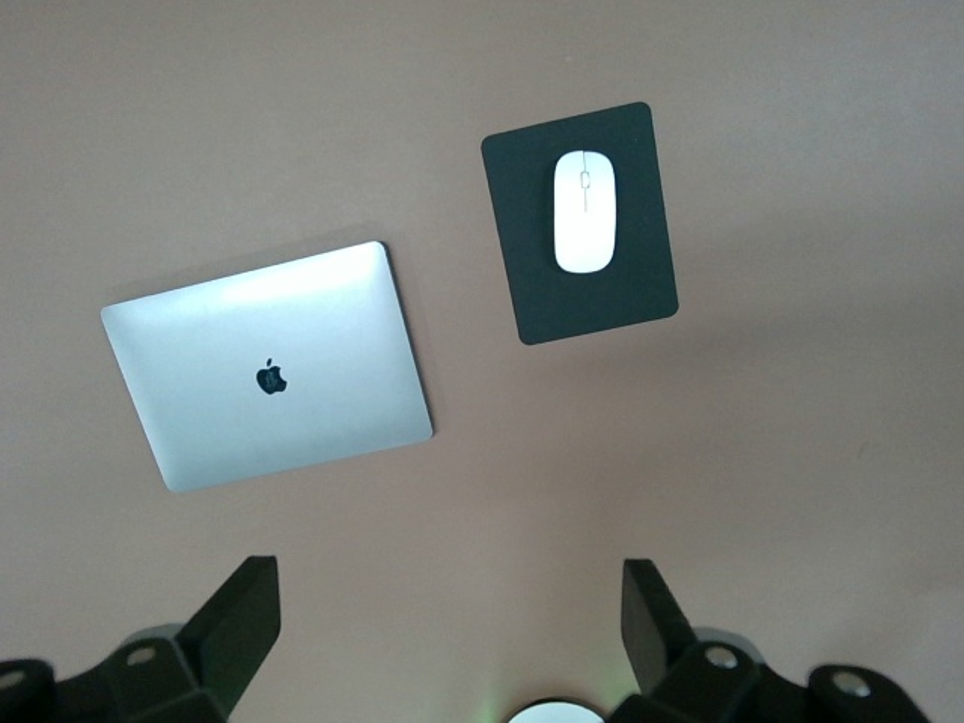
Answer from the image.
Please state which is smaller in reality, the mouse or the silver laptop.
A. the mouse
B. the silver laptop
A. the mouse
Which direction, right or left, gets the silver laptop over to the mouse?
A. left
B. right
B. right
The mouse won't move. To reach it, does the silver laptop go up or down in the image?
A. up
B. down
A. up
